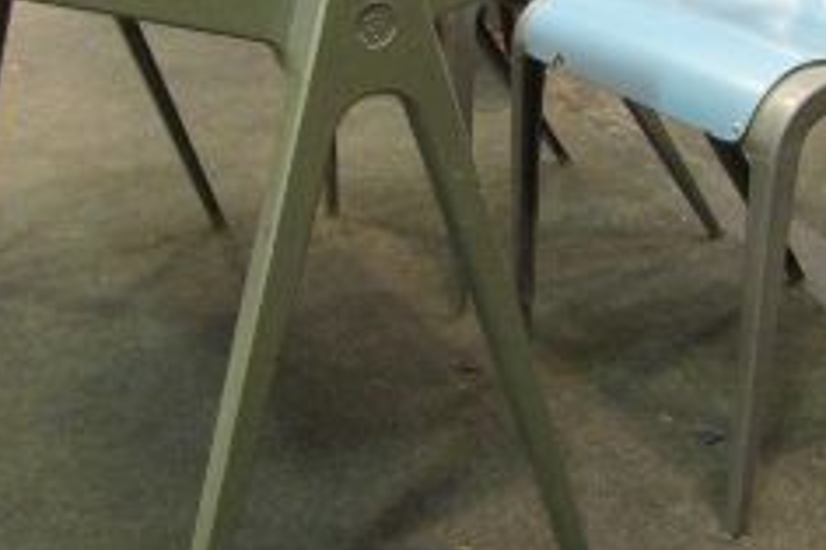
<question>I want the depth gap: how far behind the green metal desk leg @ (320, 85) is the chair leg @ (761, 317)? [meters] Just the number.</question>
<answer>0.24</answer>
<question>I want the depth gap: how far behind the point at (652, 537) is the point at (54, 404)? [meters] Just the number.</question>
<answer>0.22</answer>
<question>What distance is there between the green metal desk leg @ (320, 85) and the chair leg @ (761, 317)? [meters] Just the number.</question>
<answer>0.48</answer>
